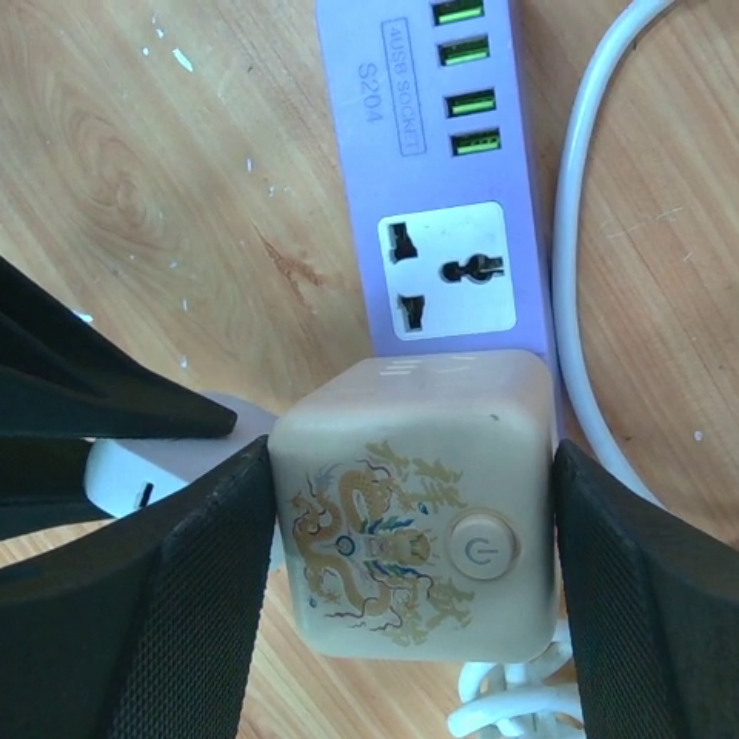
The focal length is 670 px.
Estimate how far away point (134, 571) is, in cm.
7.8
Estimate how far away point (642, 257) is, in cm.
19.4
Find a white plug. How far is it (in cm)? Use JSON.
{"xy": [139, 468], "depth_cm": 14.9}
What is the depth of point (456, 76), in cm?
16.3
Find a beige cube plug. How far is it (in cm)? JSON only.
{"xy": [410, 453], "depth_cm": 12.6}
